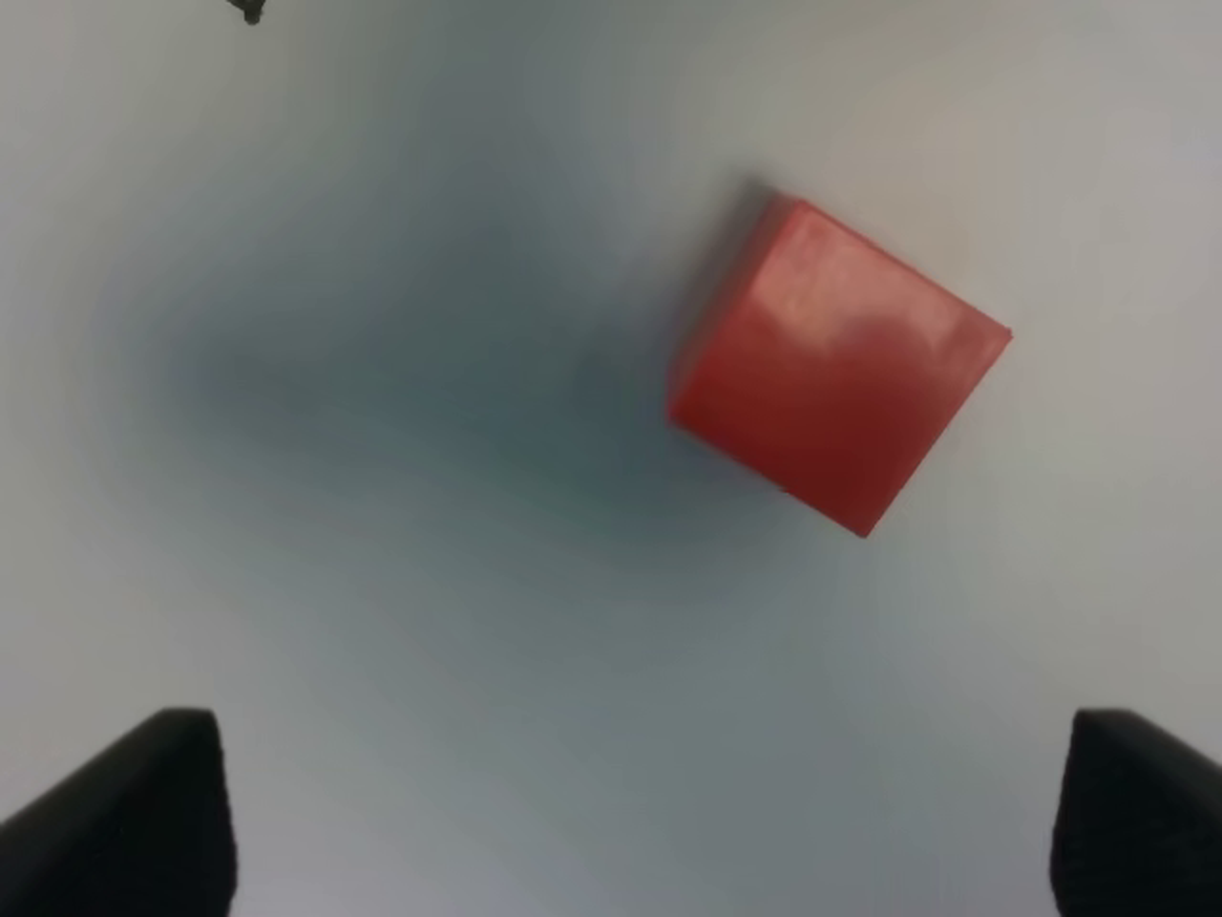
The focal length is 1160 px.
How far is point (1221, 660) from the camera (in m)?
0.219
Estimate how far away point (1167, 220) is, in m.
0.201
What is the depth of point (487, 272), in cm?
21.0
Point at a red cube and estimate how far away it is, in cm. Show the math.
Pixel: (839, 365)
Endpoints: (748, 469), (886, 253)
Size in pixels = sqrt((886 - 748)^2 + (469 - 253)^2) = 256 px
Real size ≈ 4.0 cm
Distance from the camera = focal length * real size / size in pixels = 1160 * 4.0 / 256 = 18.1 cm
